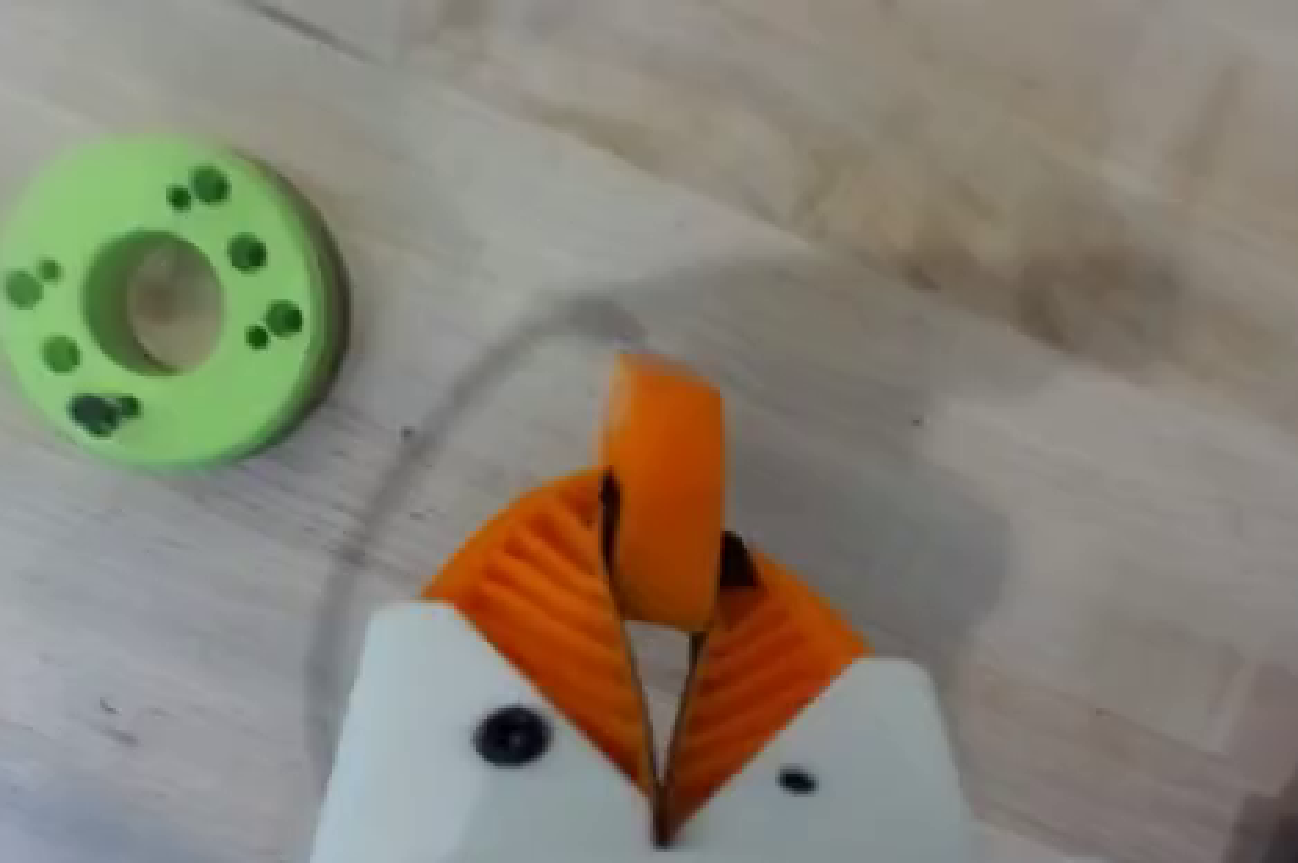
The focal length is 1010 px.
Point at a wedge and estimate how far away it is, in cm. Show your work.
Position in the image: (660, 477)
Opposite edges: (615, 492), (726, 492)
Span in pixels = 726 - 615 = 111 px
Actual span ≈ 2.1 cm
Distance from the camera = focal length × actual span / span in pixels = 1010 × 2.1 / 111 = 19.1 cm
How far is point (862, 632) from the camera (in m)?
0.300
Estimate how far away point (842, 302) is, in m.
0.286
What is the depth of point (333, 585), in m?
0.297
